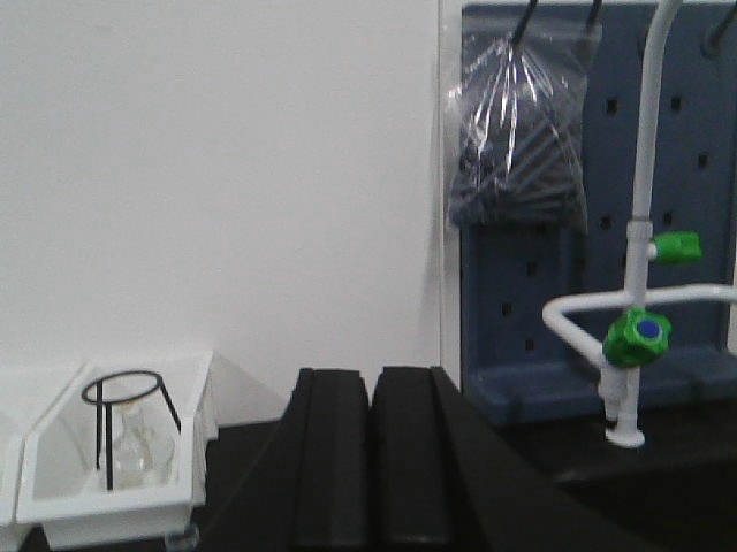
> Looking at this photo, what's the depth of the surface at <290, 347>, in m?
0.778 m
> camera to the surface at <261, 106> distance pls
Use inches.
27.8 in
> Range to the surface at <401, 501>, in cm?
7.8 cm
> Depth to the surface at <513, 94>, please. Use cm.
68.9 cm
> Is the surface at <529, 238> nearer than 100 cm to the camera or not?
Yes
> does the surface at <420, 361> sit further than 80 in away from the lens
No
